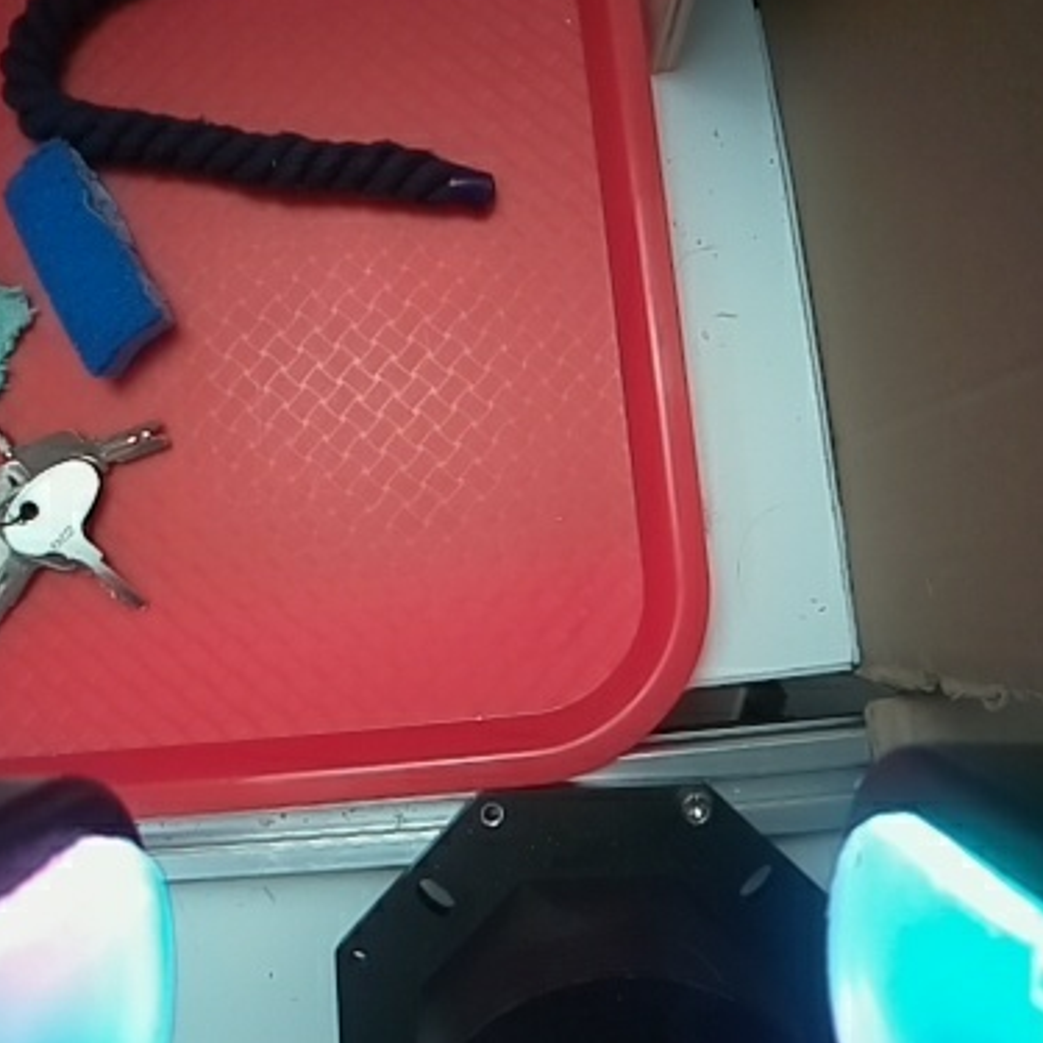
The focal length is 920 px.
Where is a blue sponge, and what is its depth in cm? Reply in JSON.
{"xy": [112, 310], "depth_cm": 28.0}
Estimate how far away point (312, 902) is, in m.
0.285
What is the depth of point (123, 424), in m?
0.295
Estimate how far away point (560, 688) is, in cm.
28.7
